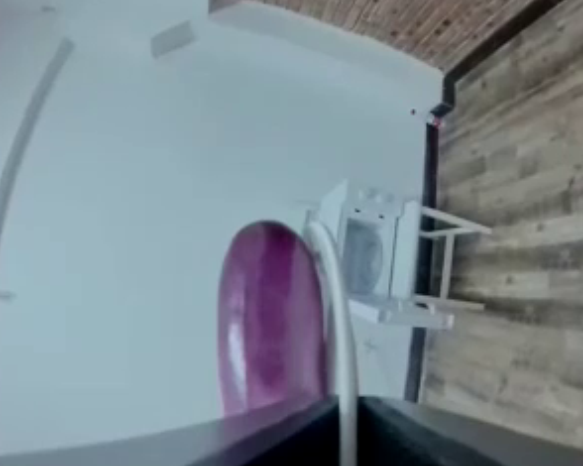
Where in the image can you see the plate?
[336, 332]

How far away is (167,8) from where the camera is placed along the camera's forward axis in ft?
4.055

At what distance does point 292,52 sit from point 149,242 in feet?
3.646

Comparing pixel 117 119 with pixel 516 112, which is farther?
pixel 117 119

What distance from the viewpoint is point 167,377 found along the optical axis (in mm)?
1186

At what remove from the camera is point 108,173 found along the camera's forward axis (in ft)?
4.106

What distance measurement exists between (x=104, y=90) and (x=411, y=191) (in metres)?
1.621

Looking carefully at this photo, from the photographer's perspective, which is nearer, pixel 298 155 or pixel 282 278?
pixel 282 278

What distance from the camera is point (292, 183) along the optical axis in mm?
1393

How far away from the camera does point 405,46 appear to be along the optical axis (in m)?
1.388

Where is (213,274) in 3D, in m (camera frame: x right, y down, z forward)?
(-0.335, 0.175, 1.279)

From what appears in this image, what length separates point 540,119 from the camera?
89.6 cm

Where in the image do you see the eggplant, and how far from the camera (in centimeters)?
(268,328), 12.7 centimeters

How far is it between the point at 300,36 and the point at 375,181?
831 mm

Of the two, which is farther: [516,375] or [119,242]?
[119,242]

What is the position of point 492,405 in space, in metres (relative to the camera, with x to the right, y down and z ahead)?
(0.753, 0.681, 0.890)

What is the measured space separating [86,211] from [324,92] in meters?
1.256

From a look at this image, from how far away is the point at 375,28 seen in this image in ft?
4.378

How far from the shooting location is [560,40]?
793mm
